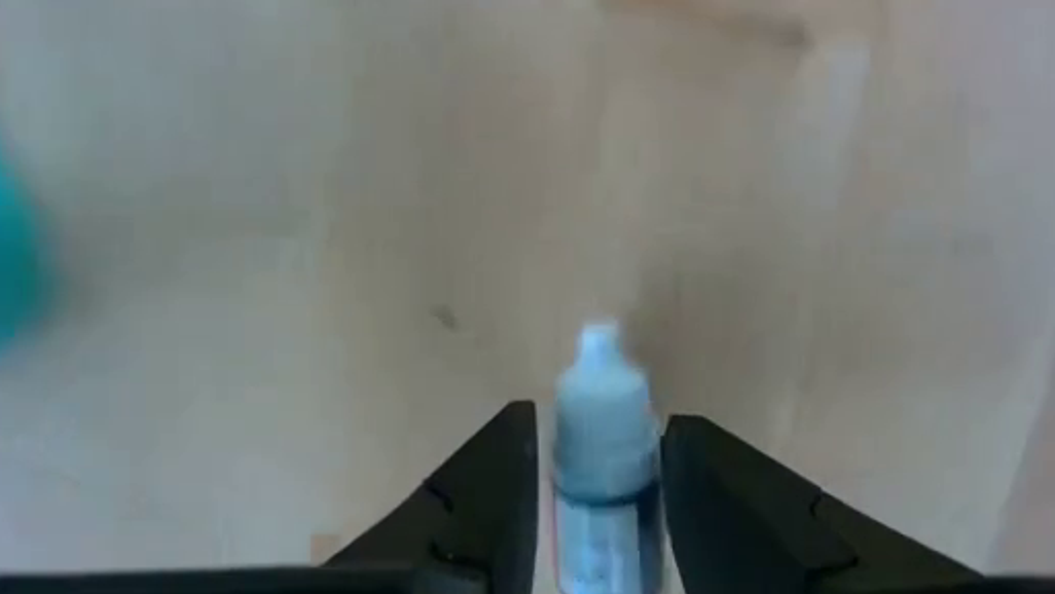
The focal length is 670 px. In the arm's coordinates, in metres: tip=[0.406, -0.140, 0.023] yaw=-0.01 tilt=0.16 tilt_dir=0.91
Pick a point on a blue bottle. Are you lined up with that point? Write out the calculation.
Blue bottle: at (603, 465)
Where the gripper would land: (607, 435)
Gap right in the picture ≈ -0.003 m
Gap up in the picture ≈ -0.001 m
Picture right, in the arm's axes = (cos(yaw), sin(yaw)) = (cos(-0.01), sin(-0.01)) = (1.000, -0.010)
Picture up, in the arm's axes = (-sin(yaw), cos(yaw)) = (0.010, 1.000)
Move = gap right × picture right + gap up × picture up = -0.003 × (1.000, -0.010) + (-0.001) × (0.010, 1.000) = (-0.003, -0.001) m
New position = tip + move = (0.406, -0.140) + (-0.003, -0.001) = (0.403, -0.141) m
Distance to move = √((-0.003)² + (-0.001)²) = 0.003 m
Lined up (within 0.02 m)? 0.003 < 0.02, so yes
